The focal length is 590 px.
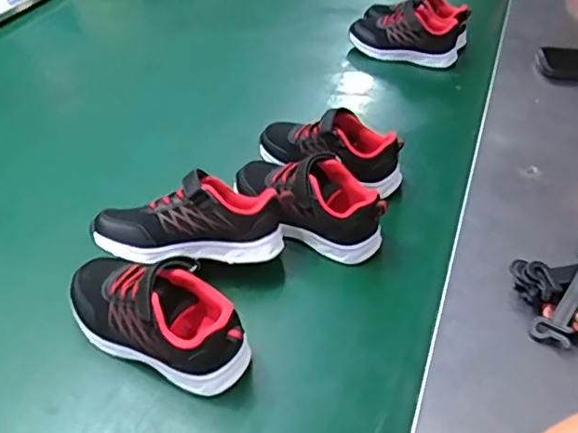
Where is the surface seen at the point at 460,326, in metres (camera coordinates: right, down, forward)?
(0.145, 0.093, 0.496)

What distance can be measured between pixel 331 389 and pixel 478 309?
14.7 cm

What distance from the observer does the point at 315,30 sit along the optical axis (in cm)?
103.0

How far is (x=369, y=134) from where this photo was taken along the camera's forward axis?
66.3 centimetres

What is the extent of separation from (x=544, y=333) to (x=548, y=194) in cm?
21.6

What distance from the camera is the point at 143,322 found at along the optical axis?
0.461m

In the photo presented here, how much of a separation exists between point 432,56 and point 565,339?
1.841 ft

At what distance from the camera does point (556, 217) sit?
601 mm

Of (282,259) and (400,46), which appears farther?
(400,46)

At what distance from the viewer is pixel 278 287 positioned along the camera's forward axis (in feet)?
1.873

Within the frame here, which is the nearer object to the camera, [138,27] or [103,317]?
[103,317]

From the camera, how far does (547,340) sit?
1.557ft

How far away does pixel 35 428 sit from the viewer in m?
0.455

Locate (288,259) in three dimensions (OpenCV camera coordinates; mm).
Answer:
(-1, 43, 593)

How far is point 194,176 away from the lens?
535 mm

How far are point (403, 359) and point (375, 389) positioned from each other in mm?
41

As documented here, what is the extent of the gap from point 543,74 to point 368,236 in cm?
47.8

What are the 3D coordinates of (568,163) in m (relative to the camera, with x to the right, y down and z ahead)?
(0.349, -0.067, 0.725)

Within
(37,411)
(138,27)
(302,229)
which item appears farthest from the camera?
(138,27)

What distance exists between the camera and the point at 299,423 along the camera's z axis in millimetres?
458

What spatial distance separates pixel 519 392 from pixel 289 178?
0.284m

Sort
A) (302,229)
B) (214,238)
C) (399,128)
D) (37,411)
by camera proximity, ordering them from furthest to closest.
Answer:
1. (399,128)
2. (302,229)
3. (214,238)
4. (37,411)

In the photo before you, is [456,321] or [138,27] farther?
[138,27]
